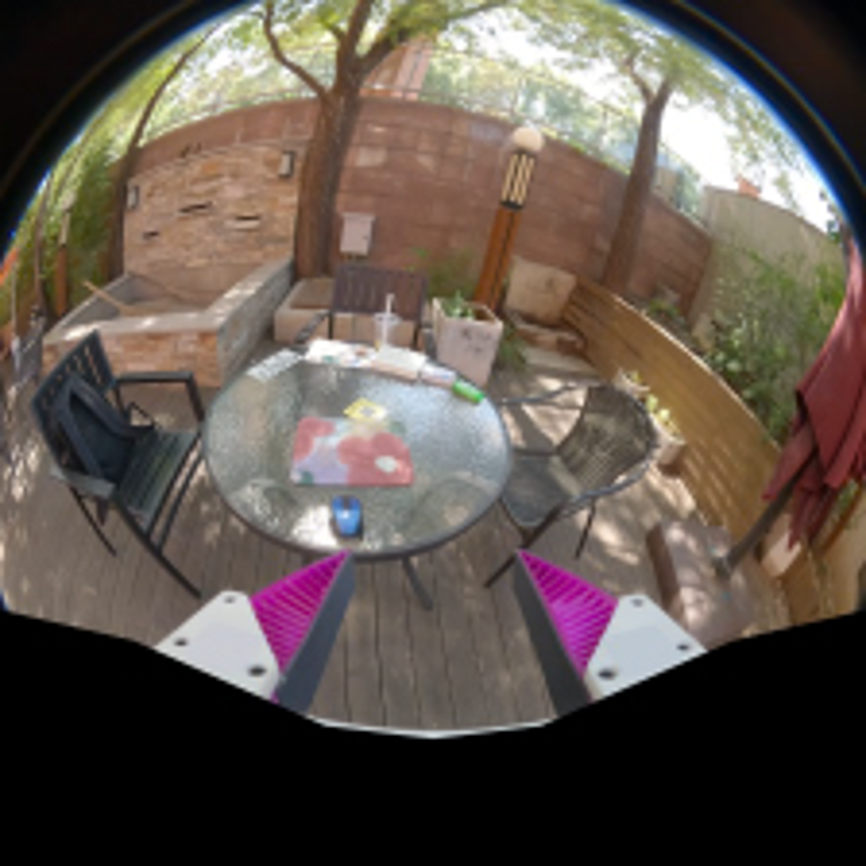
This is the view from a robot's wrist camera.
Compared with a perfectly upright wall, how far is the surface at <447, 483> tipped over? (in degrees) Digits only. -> 90
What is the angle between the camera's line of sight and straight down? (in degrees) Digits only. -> 50
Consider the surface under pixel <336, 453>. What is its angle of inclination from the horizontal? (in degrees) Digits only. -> 1
